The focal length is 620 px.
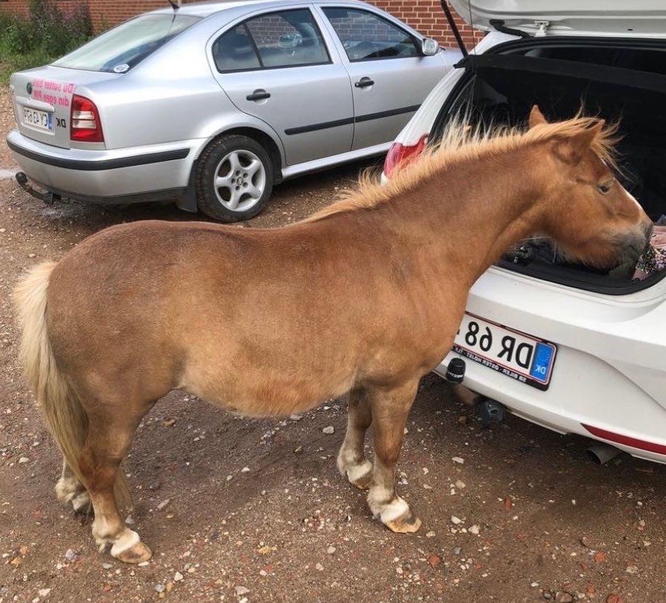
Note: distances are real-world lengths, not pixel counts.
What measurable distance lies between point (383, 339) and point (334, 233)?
1.39 ft

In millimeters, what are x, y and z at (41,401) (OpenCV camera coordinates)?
(-1076, 370, 2309)

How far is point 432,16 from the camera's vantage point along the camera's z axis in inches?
346

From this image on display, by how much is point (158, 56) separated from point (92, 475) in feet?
12.9

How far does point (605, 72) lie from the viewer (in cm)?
253

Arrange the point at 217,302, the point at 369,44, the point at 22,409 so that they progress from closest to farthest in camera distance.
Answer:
the point at 217,302
the point at 22,409
the point at 369,44

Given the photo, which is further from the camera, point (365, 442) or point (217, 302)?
point (365, 442)

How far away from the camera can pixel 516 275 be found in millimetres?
2485

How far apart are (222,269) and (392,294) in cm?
60

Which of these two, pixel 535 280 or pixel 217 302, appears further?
pixel 535 280

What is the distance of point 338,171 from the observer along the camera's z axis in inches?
282

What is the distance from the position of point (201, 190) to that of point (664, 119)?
3.63 metres

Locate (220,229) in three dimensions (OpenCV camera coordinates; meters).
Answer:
(-0.39, -0.25, 2.16)

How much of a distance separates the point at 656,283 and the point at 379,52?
496cm

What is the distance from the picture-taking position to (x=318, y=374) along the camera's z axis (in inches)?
85.1

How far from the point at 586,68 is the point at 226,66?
3.62 m

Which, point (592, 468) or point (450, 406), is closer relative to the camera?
point (592, 468)

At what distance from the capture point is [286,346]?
208cm

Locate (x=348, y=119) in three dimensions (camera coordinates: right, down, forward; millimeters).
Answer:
(150, -1804, 6059)

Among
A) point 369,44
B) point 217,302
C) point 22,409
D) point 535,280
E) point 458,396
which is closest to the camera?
point 217,302

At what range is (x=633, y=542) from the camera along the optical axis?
2435 mm

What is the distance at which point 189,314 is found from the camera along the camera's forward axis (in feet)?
6.54

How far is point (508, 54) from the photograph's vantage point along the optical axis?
299 centimetres
